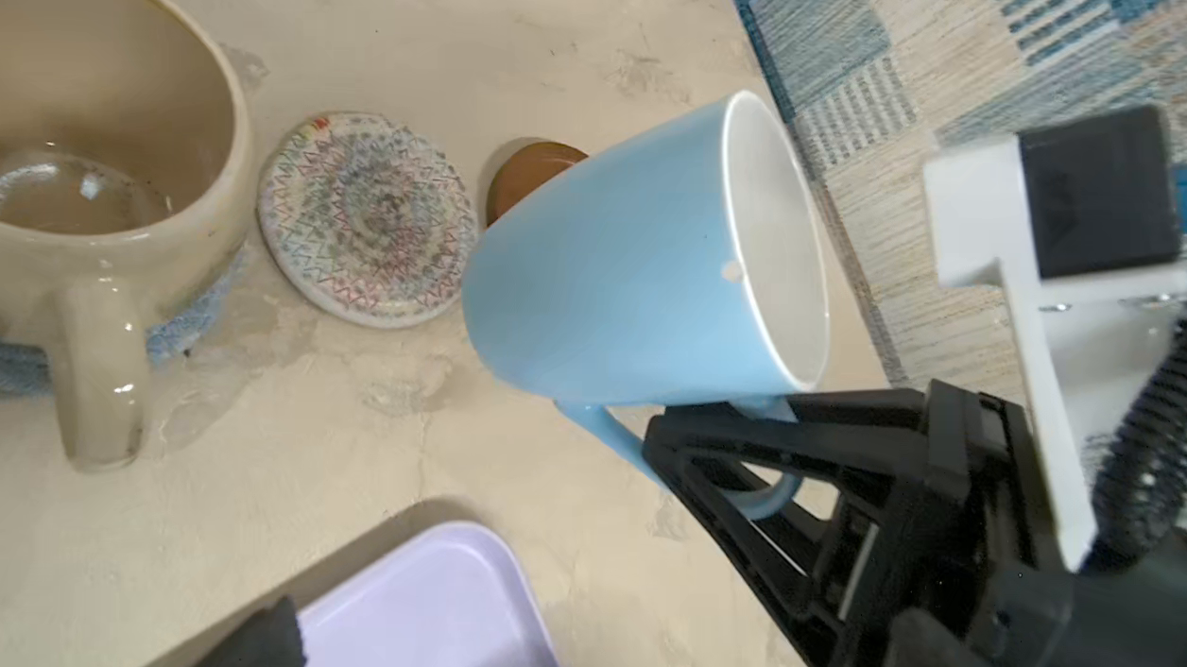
Find the true width of the light blue mug seen at <624, 269>. 72 millimeters
How much distance separates the camera from the light blue mug seen at <624, 269>? 168 millimeters
How long is the light blue mug seen at <624, 269> in actual size? 124 millimeters
checking depth order, the beige mug seen at <25, 132> or the white-grey woven coaster nearer the camera? The beige mug
